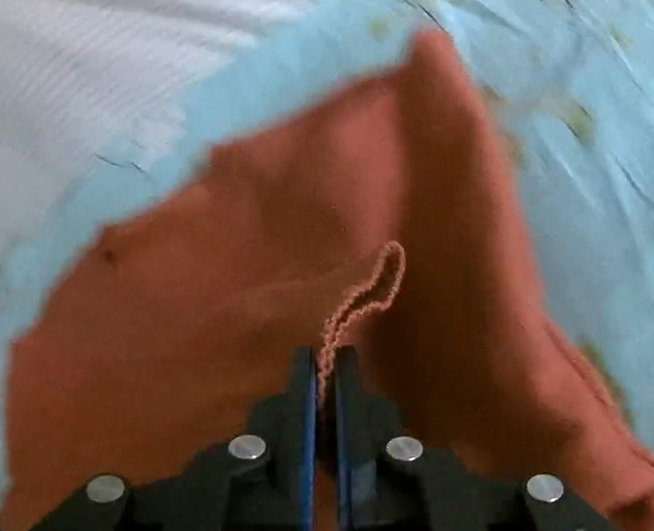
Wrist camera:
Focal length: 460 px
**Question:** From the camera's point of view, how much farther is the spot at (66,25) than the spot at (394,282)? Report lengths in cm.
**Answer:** approximately 15.7 cm

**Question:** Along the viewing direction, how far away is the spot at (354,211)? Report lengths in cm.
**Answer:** approximately 18.6 cm

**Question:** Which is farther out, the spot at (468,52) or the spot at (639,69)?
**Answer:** the spot at (468,52)

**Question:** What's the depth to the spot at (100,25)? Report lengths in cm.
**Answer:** approximately 31.6 cm

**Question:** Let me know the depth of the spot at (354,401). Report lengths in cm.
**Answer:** approximately 9.6 cm

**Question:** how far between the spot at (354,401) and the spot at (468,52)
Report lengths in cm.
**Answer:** approximately 18.2 cm

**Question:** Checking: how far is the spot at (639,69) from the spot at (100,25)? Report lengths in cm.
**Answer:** approximately 38.8 cm

